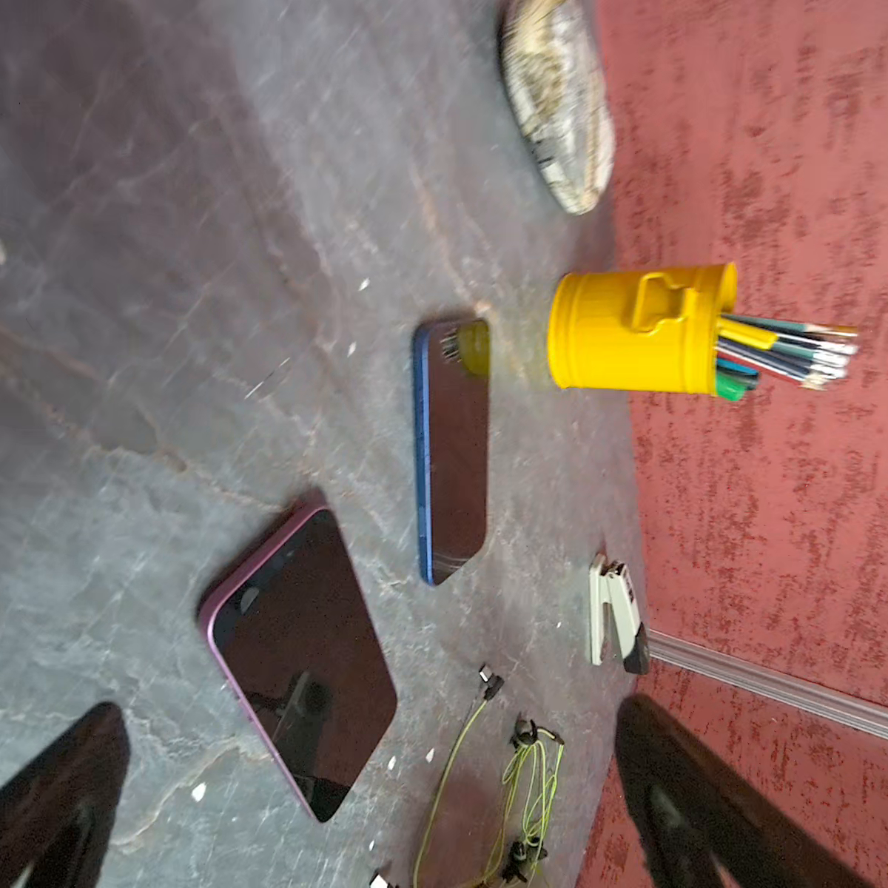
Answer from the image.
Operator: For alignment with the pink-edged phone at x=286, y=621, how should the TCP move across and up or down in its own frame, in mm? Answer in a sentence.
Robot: In the gripper's own frame, pointing the fingers straight at the pink-edged phone at x=286, y=621 calls for a shift of 36 mm left and 69 mm down.
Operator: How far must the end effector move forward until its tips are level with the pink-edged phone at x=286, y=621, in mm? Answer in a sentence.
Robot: Depth-wise, along the approach, the pink-edged phone lies in front of the fingers by 92 mm.
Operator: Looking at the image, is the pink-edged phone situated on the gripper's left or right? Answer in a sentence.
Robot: To center on the pink-edged phone, the arm must translate left.
